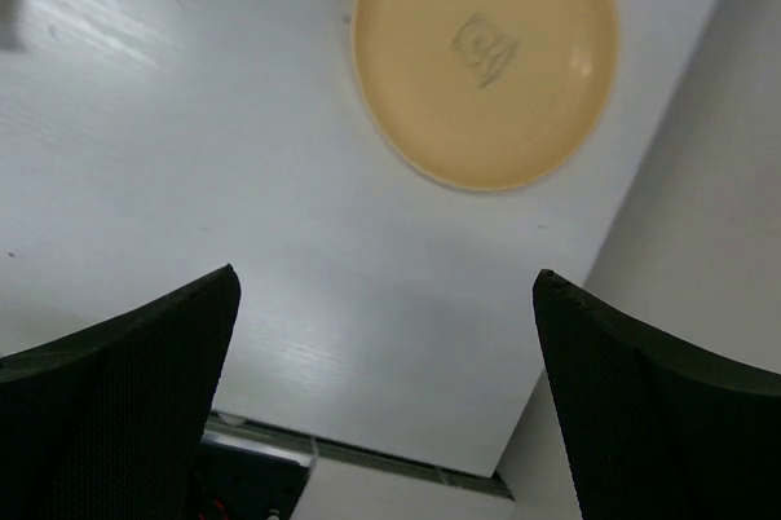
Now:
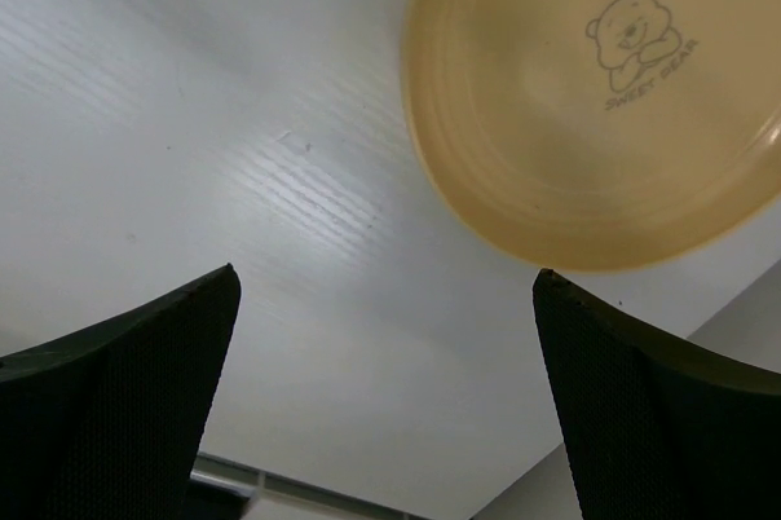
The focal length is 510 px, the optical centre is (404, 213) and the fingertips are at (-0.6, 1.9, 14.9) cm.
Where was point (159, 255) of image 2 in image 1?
[226, 240]
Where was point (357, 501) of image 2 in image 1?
[393, 457]
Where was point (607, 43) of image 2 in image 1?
[466, 51]
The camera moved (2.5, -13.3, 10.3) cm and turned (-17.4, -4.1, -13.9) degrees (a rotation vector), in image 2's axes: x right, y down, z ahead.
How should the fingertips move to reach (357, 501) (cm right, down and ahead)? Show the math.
Match in image 1: (393, 457)
Lens distortion: small
Corrected for the turn = (393, 457) rotated by (17.4, 4.1, 13.9) degrees = (393, 283)
Disparity in y = 283 - 501 = -218 px
Pixels from centre = 283 - 213 = 70 px
Depth = (focal length * move down - pixels from centre * move ahead) / disparity = (510 * (-13.3) - 70 * 10.3) / (-218) = (-6783 - 721) / (-218) = -7504 / (-218) = 34.4 cm
Right of the camera ~ -3.2 cm
Down from the camera ~ 19.6 cm
From the fingertips = (right, down, depth) - fingertips = (-3.2, 19.6, 34.4) - (-0.6, 1.9, 14.9) = (-2.6, 17.7, 19.5) cm
Would the fingertips close on that exact spot? no
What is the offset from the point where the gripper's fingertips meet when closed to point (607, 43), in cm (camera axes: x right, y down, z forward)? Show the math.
Match in image 1: (466, 51)
Lens distortion: small
Corrected for the turn = (466, 51) rotated by (17.4, 4.1, 13.9) degrees = (581, -117)
Disparity in y = -117 - 43 = -160 px
Pixels from centre = -117 - 213 = -330 px
Depth = (focal length * move down - pixels from centre * move ahead) / disparity = (510 * (-13.3) - (-330) * 10.3) / (-160) = (-6783 - (-3399)) / (-160) = -3384 / (-160) = 21.1 cm
Right of the camera = (x - centre x) * depth / focal length = (607 - 404) * 21.1 / 510 = 8.4 cm
Down from the camera = (y - centre y) * depth / focal length = (43 - 213) * 21.1 / 510 = -7.0 cm
From the fingertips = (right, down, depth) - fingertips = (8.4, -7.0, 21.1) - (-0.6, 1.9, 14.9) = (9.0, -8.9, 6.2) cm
Would the fingertips close on that exact spot? no
